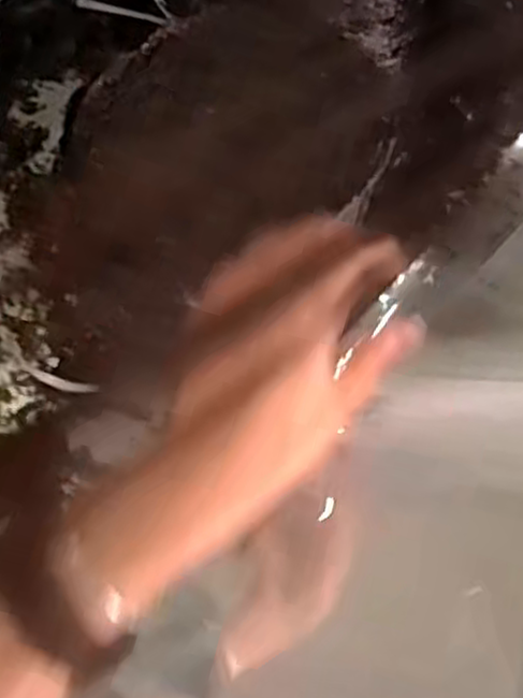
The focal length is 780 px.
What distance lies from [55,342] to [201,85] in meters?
0.214

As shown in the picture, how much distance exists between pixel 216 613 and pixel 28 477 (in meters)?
0.159

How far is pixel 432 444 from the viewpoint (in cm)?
56.0

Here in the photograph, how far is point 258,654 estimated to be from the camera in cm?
55.1

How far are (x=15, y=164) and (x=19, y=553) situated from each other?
0.318m

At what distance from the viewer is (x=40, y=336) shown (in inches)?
23.36

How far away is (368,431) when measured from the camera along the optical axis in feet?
1.893

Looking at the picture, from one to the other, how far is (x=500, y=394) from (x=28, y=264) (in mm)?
372

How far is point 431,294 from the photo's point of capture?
577 mm

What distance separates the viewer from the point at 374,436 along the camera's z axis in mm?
574

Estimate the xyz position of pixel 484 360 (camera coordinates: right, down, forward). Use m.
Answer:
(0.162, 0.008, 0.557)

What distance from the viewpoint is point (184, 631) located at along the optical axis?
21.81 inches

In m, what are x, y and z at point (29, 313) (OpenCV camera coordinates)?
(-0.171, -0.028, 0.605)

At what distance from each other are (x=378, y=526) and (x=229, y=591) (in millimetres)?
113

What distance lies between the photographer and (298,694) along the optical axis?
21.22 inches

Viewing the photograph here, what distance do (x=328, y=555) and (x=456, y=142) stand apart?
35.7 cm

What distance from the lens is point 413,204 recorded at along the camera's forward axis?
69.3 cm

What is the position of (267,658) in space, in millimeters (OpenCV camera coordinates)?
(6, 209, 549)
